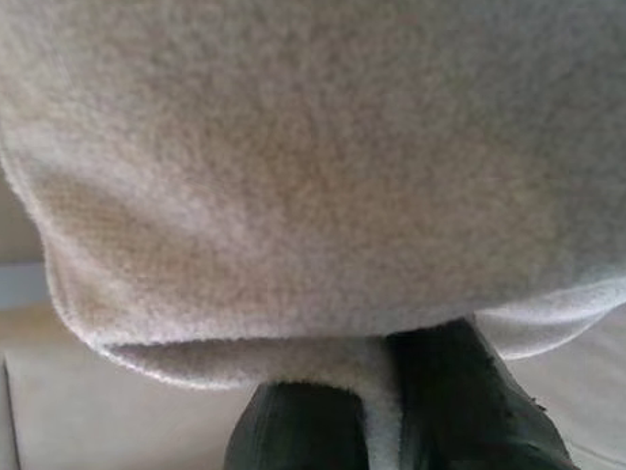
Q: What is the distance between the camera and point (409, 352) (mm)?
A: 72 millimetres
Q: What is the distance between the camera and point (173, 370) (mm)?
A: 67 millimetres
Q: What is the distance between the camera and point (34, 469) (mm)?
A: 825 millimetres
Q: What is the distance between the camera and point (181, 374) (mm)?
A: 67 millimetres
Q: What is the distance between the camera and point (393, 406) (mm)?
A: 68 millimetres
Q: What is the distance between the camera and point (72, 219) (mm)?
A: 57 millimetres
